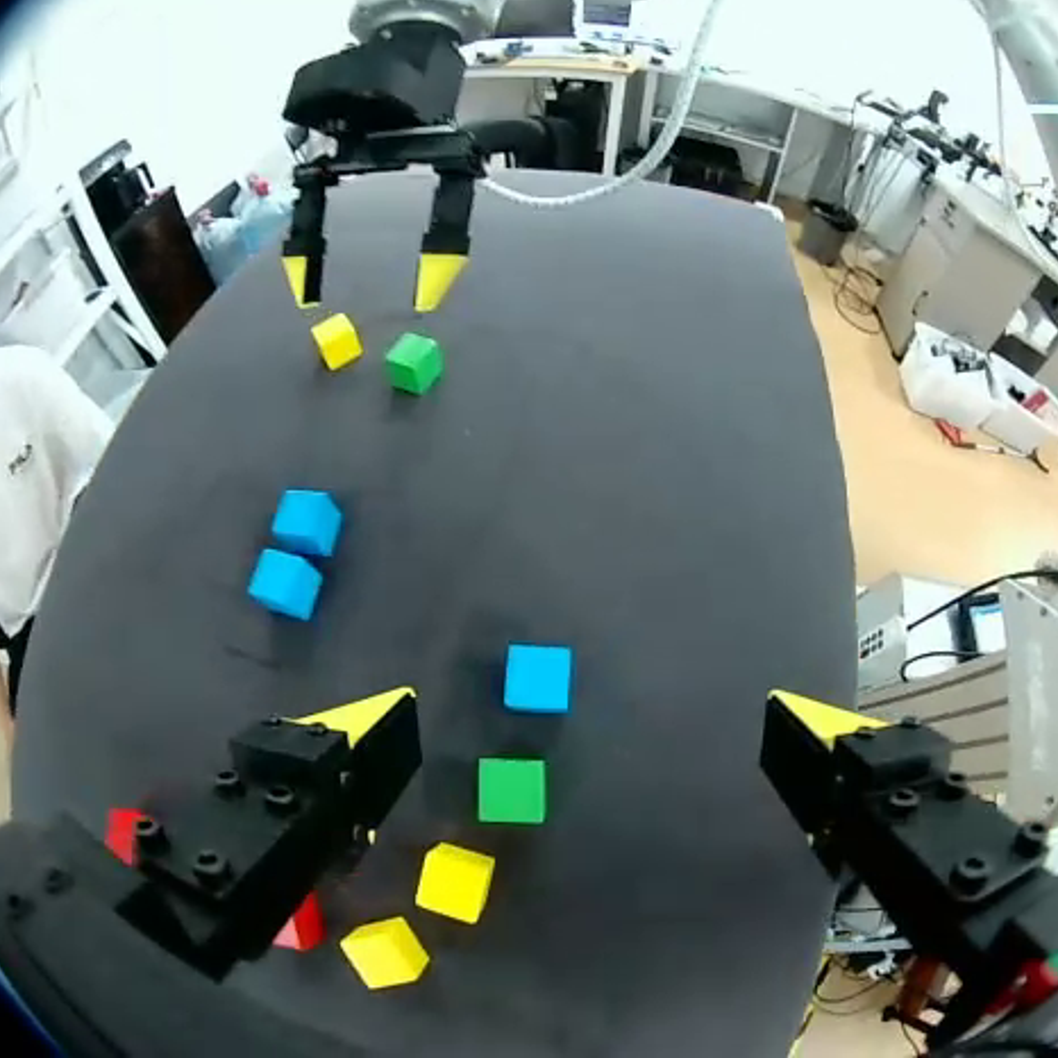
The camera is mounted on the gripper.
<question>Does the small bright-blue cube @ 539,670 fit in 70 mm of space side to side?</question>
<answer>yes</answer>
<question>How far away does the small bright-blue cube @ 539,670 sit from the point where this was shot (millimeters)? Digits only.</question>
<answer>220</answer>
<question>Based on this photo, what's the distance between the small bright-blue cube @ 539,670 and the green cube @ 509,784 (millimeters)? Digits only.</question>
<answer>57</answer>
